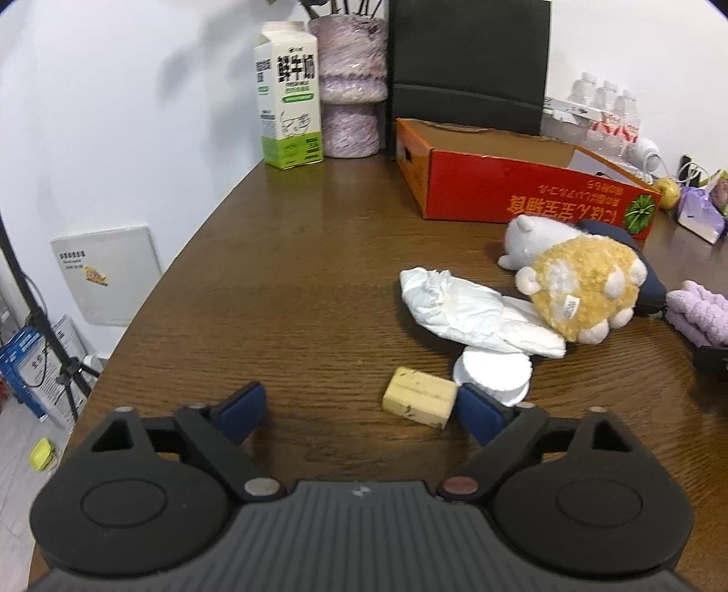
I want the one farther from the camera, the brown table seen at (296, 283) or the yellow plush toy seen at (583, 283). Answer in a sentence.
Between the brown table seen at (296, 283) and the yellow plush toy seen at (583, 283), the greater distance from the camera belongs to the brown table.
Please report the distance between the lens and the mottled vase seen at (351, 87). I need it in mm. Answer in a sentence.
From where the picture was taken, the mottled vase seen at (351, 87) is about 426 mm away.
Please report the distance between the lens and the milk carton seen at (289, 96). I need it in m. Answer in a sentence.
The range from the camera to the milk carton seen at (289, 96) is 0.405 m.
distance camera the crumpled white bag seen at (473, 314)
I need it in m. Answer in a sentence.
In camera coordinates, the crumpled white bag seen at (473, 314) has a depth of 0.177 m.
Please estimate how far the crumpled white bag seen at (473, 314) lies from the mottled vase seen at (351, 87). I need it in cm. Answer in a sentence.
Between the crumpled white bag seen at (473, 314) and the mottled vase seen at (351, 87), the distance is 41.6 cm.
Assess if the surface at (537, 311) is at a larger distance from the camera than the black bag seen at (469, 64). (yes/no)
no
